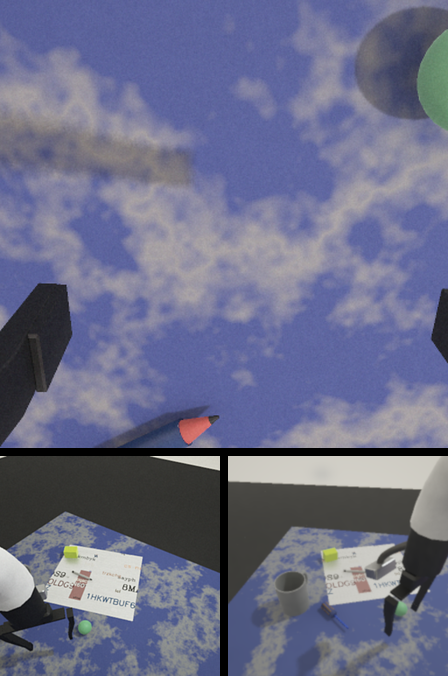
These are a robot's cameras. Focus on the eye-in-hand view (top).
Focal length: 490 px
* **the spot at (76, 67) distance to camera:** 18.1 cm
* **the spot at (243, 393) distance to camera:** 24.4 cm
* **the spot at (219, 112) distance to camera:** 19.0 cm
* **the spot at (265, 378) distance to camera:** 24.1 cm
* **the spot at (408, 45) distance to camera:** 18.3 cm
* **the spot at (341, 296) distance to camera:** 22.4 cm
